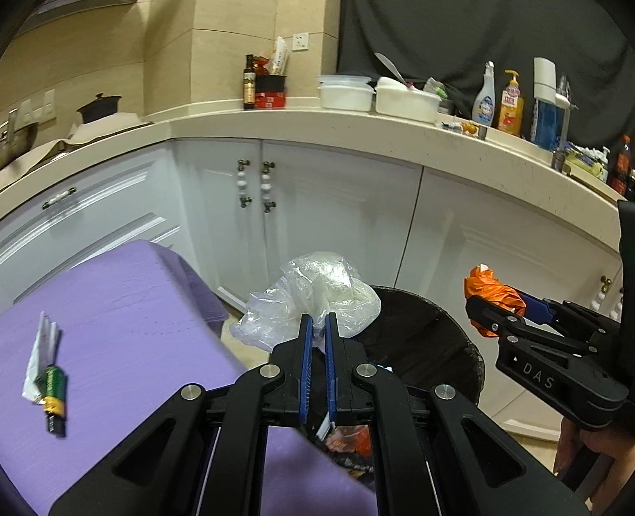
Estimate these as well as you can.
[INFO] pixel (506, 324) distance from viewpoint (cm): 12
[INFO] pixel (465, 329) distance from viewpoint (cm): 43
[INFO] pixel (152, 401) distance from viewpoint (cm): 15
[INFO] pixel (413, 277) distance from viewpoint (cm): 46
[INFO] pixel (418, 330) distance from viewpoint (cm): 37
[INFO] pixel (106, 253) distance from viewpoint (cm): 31
